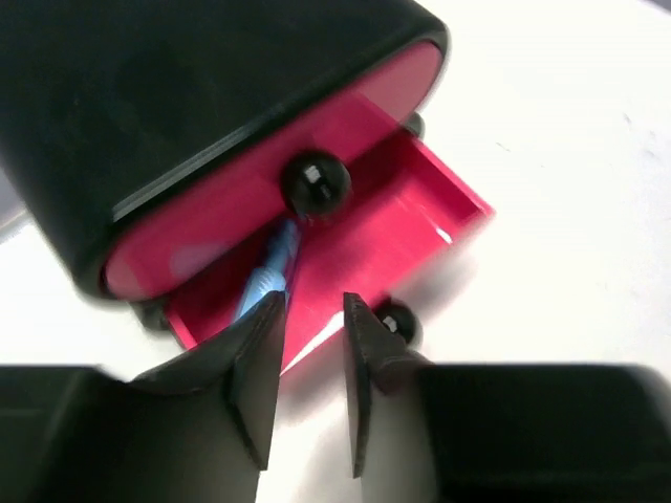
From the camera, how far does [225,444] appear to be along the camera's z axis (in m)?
0.069

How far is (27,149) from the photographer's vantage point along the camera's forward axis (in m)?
0.154

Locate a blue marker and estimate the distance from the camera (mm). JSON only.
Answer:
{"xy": [267, 278], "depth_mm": 219}

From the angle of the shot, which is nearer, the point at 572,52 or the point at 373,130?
the point at 373,130

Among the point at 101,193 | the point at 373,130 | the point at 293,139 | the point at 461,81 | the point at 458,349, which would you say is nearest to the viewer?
the point at 101,193

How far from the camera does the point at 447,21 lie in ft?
1.419

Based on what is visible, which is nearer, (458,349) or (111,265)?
(111,265)

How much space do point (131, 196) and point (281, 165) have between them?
6.1 centimetres

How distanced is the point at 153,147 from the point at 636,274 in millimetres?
358

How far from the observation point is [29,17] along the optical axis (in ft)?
0.571

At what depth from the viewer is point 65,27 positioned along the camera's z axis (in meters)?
0.171

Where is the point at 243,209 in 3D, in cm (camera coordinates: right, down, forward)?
(-3.7, -2.0, 18.0)

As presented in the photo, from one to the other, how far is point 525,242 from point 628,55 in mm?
256

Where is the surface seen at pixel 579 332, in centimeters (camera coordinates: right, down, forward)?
(18.8, 5.8, 30.4)

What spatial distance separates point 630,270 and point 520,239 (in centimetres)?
8.8

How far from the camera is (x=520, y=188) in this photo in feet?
1.157

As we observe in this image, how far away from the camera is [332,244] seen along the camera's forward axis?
24.8cm

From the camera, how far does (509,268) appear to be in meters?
0.324
